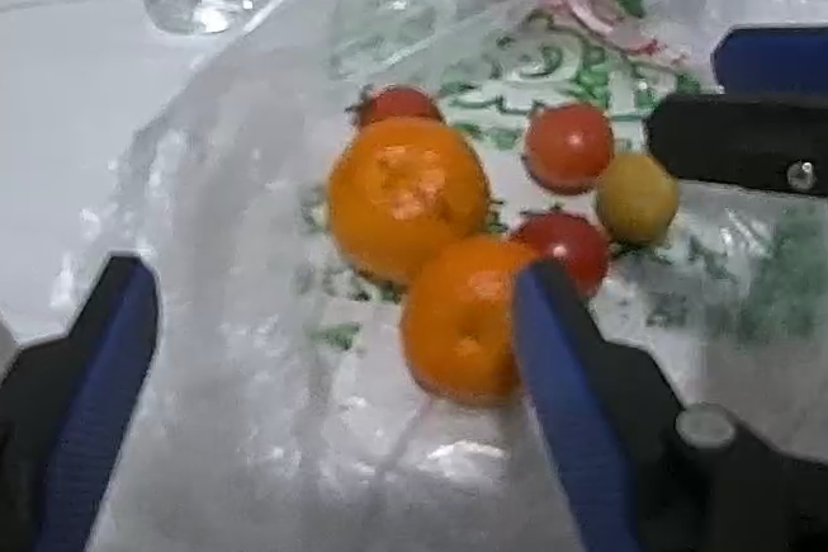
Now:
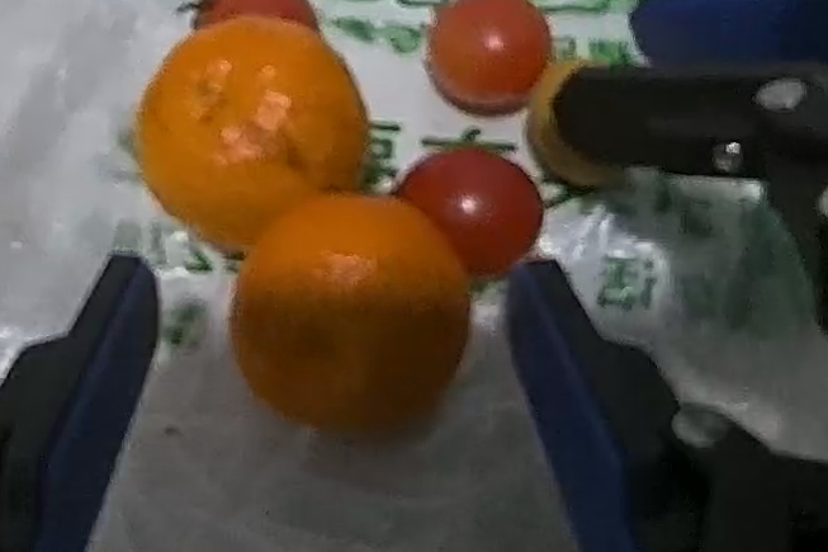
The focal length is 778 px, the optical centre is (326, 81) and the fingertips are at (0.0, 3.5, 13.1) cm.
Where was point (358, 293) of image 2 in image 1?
[495, 302]
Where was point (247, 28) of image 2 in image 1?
[404, 125]
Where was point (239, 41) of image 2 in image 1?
[404, 132]
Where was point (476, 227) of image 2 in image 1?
[565, 264]
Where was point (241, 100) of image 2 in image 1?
[411, 173]
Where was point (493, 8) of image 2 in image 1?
[574, 115]
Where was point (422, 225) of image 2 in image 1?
[535, 255]
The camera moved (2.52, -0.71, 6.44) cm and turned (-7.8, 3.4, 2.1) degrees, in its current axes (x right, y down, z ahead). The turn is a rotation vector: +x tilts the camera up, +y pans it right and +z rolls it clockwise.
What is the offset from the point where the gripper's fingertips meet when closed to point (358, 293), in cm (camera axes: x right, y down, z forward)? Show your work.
Same point in image 1: (495, 302)
Lens distortion: small
Corrected for the turn = (495, 302) rotated by (7.8, -3.4, -2.1) degrees = (449, 184)
Parallax in y = 184 - 293 = -109 px
Pixels from centre = 184 - 81 = 103 px
Depth = (focal length * move down - pixels from centre * move ahead) / parallax = (778 * (-0.71) - 103 * 6.44) / (-109) = (-552.38 - 663.32) / (-109) = -1215.7 / (-109) = 11.2 cm
Right of the camera = (x - centre x) * depth / focal length = (358 - 326) * 11.2 / 778 = 0.5 cm
Down from the camera = (y - centre y) * depth / focal length = (293 - 81) * 11.2 / 778 = 3.1 cm
Offset = (right, down, depth) - fingertips = (0.5, 3.1, 11.2) - (0.0, 3.5, 13.1) = (0.5, -0.4, -1.9) cm
Is that point where the fingertips would close? yes
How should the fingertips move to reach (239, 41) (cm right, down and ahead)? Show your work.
Same point in image 1: (404, 132)
Lens distortion: small
Corrected for the turn = (404, 132) rotated by (7.8, -3.4, -2.1) degrees = (357, 24)
Parallax in x = 357 - 239 = 118 px
Pixels from centre = 357 - 326 = 31 px
Depth = (focal length * move right - pixels from centre * move ahead) / parallax = (778 * 2.52 - 31 * 6.44) / 118 = (1960.56 - 199.64) / 118 = 1760.92 / 118 = 14.9 cm
Right of the camera = (x - centre x) * depth / focal length = (239 - 326) * 14.9 / 778 = -1.7 cm
Down from the camera = (y - centre y) * depth / focal length = (41 - 81) * 14.9 / 778 = -0.8 cm
Offset = (right, down, depth) - fingertips = (-1.7, -0.8, 14.9) - (0.0, 3.5, 13.1) = (-1.7, -4.3, 1.8) cm
Is that point where the fingertips would close? no
